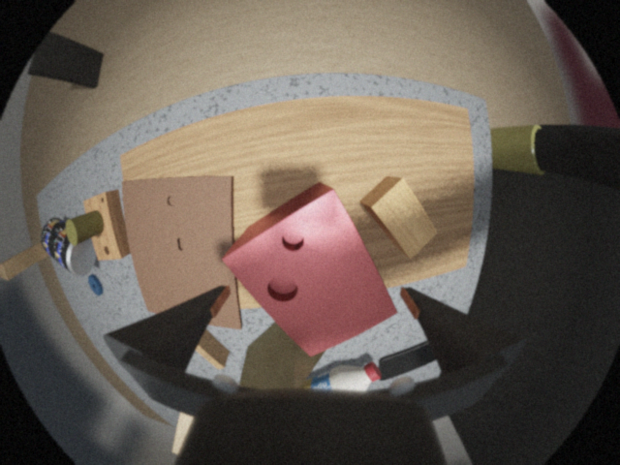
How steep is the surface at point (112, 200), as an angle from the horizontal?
90 deg.
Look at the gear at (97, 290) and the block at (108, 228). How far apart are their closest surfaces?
8 centimeters.
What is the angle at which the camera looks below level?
73 deg.
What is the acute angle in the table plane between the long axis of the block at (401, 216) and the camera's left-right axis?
47 deg.
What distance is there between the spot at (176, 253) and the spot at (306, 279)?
16 centimeters.
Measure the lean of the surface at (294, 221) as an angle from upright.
89 deg.
